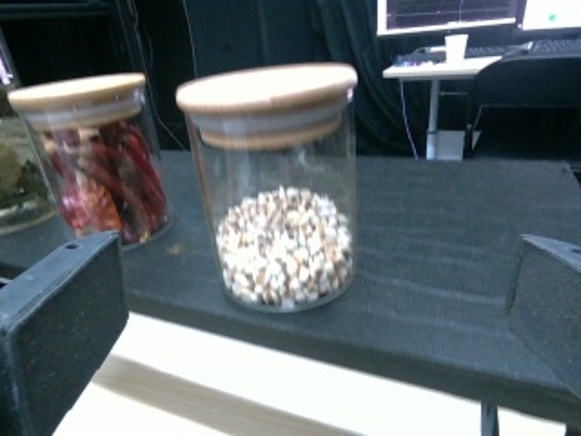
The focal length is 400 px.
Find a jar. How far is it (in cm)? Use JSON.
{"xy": [267, 113], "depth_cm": 12.8}
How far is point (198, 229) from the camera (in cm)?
23.3
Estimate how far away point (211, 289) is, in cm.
17.9
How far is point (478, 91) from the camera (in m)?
1.356
